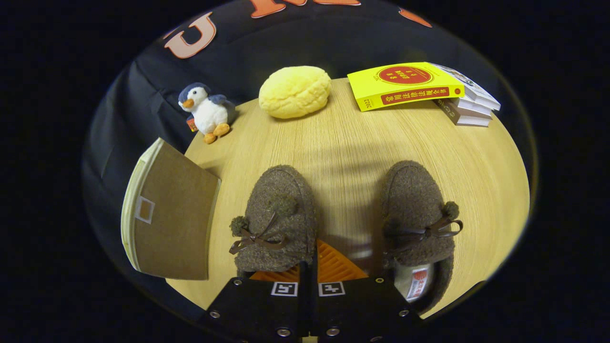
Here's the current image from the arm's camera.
For the log: distance between the yellow bun-shaped cushion seen at (x=294, y=91) and the yellow book seen at (x=405, y=83)?
A) 23.1cm
B) 39.8cm
=> A)
As seen in the photo, which lies farther from the camera: the yellow bun-shaped cushion seen at (x=294, y=91) or the plush penguin seen at (x=207, y=110)?
A) the yellow bun-shaped cushion
B) the plush penguin
=> B)
Estimate the camera's range to the surface at (x=389, y=88).
A) 23.5cm
B) 40.0cm
=> A)
Relative to the camera, is the surface at (x=388, y=205) farther off than the table seen at (x=352, y=143)?
A) No
B) Yes
=> A)
In this picture, how far from the camera is the yellow book seen at (x=405, y=83)?
A) 22.0cm
B) 43.3cm
=> A)
Calculate the distance from the plush penguin seen at (x=207, y=110) to the surface at (x=388, y=205).
A) 48.3cm
B) 25.5cm
C) 91.5cm
D) 13.4cm
=> A)
Tell me which of the surface at (x=402, y=108) and the surface at (x=371, y=274) is more distant from the lens.
A) the surface at (x=402, y=108)
B) the surface at (x=371, y=274)
=> A)
